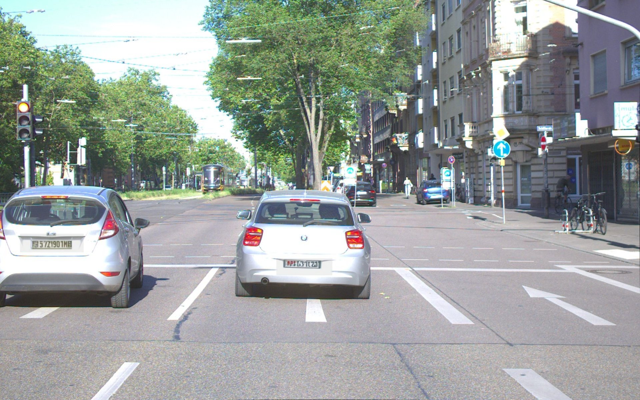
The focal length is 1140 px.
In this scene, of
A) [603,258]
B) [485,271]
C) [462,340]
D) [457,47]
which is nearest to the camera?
[462,340]

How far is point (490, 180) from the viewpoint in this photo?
67.2 meters

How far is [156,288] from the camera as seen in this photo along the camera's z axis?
16.1 metres

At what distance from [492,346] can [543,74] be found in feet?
161

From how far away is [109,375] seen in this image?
893 cm

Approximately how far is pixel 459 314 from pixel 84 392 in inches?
252

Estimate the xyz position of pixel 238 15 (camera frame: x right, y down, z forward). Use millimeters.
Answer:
(-5172, -11726, 74765)

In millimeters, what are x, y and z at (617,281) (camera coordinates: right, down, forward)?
(4876, 1385, 18613)

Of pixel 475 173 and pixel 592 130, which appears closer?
pixel 592 130

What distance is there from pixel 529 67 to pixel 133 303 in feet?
155

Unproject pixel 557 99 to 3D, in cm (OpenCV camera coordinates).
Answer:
(1225, -487, 5827)

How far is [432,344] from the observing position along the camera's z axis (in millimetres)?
11152

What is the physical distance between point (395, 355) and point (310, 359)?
888mm

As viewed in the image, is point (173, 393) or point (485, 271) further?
point (485, 271)

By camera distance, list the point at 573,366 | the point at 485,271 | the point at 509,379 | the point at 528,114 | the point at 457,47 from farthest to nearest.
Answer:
the point at 457,47, the point at 528,114, the point at 485,271, the point at 573,366, the point at 509,379

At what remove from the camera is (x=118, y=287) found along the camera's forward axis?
516 inches

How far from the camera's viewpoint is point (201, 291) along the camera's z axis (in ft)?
51.5

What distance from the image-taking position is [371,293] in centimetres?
1488

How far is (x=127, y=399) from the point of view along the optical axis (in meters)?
7.96

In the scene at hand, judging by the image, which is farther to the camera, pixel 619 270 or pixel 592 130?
pixel 592 130

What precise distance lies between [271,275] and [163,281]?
11.1 ft

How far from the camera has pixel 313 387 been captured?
8617 mm

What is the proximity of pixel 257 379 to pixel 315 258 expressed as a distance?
18.2 ft
